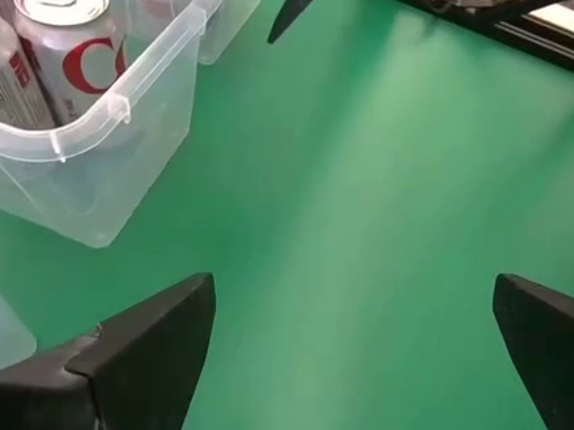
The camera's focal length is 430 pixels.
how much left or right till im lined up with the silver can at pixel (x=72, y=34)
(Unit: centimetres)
Left: 16.1 cm.
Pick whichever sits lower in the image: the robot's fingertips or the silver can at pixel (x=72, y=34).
The robot's fingertips.
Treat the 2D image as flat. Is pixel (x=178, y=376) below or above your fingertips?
Below.
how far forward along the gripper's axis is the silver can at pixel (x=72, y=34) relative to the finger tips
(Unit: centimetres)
18.1 cm.
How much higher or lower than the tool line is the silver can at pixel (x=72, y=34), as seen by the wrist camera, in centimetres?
Up: 7.3 cm.
